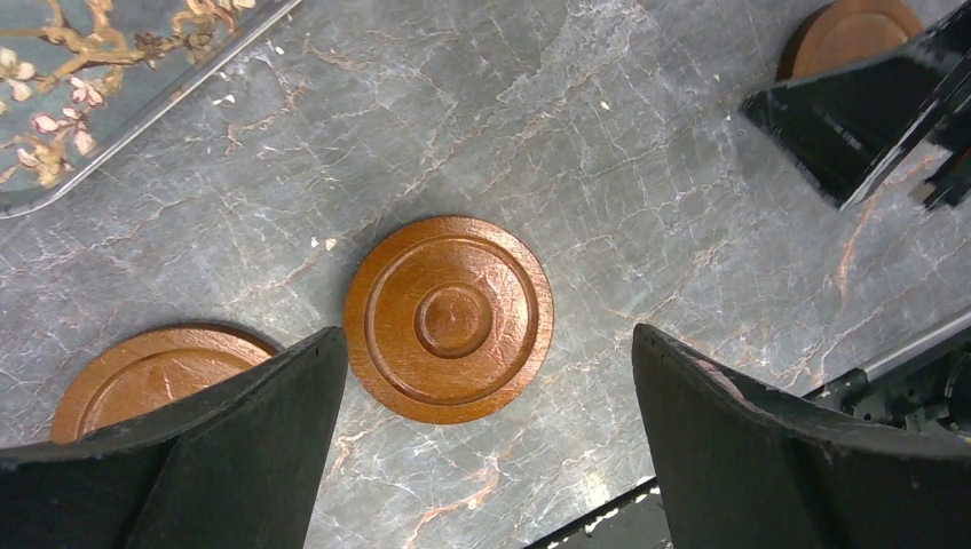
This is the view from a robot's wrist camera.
Is the round orange-brown coaster at (854, 29) less or more of a hazard to an arm working on the right side of the view than to one on the left?
A: less B: more
Answer: B
If this photo were printed on thin paper and viewed from the back against a light, which side would the round orange-brown coaster at (854, 29) be on, right or left?
A: right B: left
Answer: B
